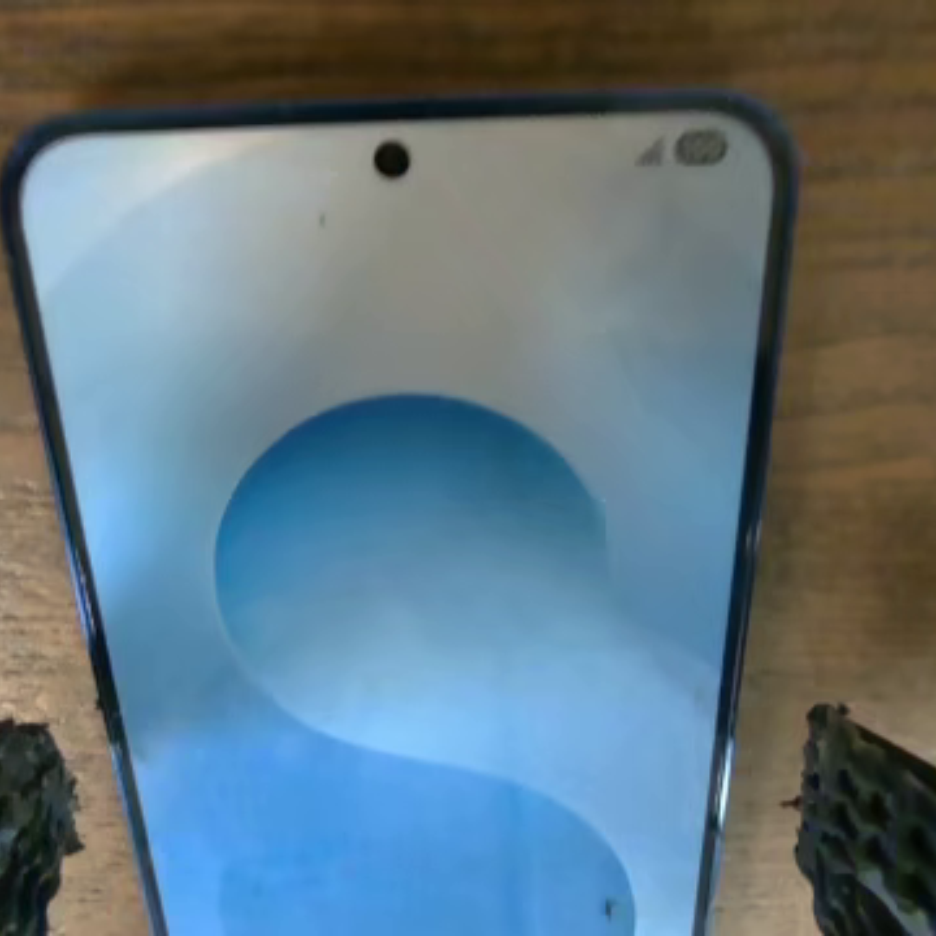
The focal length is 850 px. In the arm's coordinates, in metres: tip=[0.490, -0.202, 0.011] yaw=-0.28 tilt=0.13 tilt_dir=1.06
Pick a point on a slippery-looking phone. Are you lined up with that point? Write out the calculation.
Slippery-looking phone: at (401, 321)
Going straight down, the gripper lands at: (434, 740)
Gap right in the picture ≈ -0.003 m
Gap up in the picture ≈ 0.050 m
Picture right, in the arm's axes = (cos(yaw), sin(yaw)) = (cos(-0.28), sin(-0.28)) = (0.961, -0.276)
Picture up, in the arm's axes = (-sin(yaw), cos(yaw)) = (0.276, 0.961)
Move = gap right × picture right + gap up × picture up = -0.003 × (0.961, -0.276) + 0.050 × (0.276, 0.961) = (0.011, 0.049) m
Goal = tip + move = (0.490, -0.202) + (0.011, 0.049) = (0.501, -0.153) m
Distance to move = √(0.011² + 0.049²) = 0.050 m
Lined up (within 0.02 m)? 0.050 ≥ 0.02, so no
